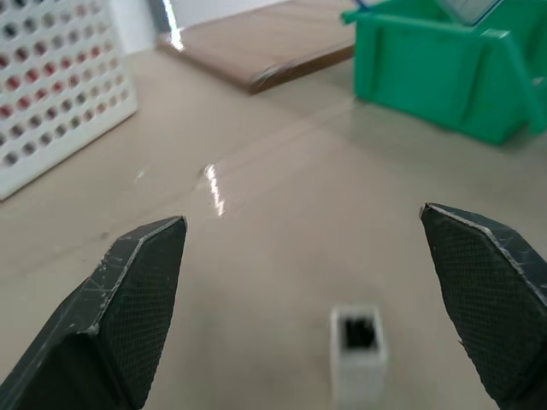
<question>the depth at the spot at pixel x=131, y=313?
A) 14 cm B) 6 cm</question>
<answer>B) 6 cm</answer>
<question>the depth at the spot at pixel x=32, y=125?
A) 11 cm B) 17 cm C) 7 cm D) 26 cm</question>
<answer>D) 26 cm</answer>
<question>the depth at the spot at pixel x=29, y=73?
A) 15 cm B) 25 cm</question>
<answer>B) 25 cm</answer>
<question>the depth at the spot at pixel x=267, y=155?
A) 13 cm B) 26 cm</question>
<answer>B) 26 cm</answer>
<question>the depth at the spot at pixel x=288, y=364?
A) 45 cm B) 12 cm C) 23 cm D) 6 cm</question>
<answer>B) 12 cm</answer>
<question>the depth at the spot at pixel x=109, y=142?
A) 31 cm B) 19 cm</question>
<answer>A) 31 cm</answer>
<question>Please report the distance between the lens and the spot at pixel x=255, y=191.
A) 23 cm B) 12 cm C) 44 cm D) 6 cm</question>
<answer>A) 23 cm</answer>
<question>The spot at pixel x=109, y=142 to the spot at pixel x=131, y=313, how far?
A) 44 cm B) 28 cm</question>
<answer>B) 28 cm</answer>
